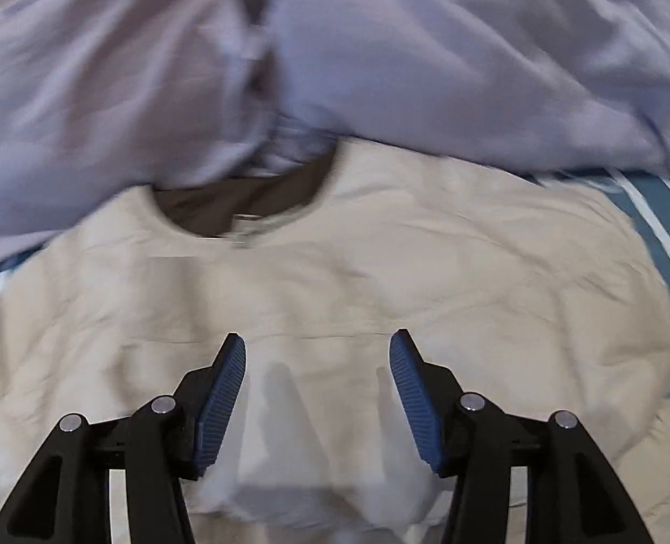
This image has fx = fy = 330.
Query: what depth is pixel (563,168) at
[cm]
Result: about 28.3 cm
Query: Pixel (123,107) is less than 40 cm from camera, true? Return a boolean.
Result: true
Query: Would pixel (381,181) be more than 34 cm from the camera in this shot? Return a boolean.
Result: false
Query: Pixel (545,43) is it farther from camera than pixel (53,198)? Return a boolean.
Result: false
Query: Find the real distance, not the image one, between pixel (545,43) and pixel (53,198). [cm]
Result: about 53.0 cm
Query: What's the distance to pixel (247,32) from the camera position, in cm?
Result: about 23.6 cm
